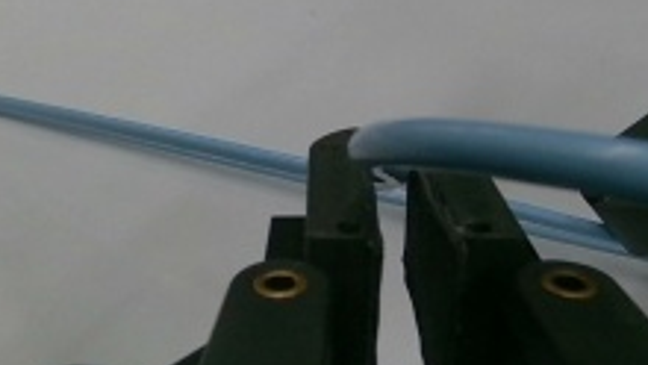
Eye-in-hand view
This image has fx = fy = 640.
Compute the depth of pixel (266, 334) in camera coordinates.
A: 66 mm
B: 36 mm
A: 66 mm
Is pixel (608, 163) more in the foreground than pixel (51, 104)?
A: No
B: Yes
B: Yes
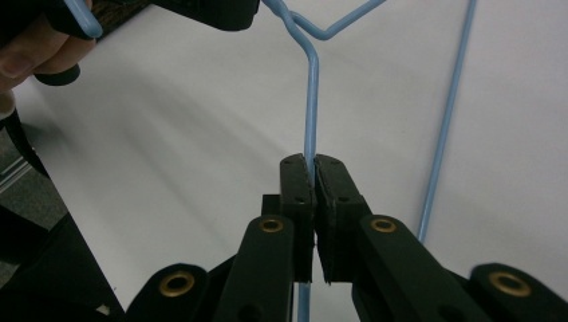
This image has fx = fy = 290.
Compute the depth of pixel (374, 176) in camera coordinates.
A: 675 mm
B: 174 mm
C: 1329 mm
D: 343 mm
B: 174 mm
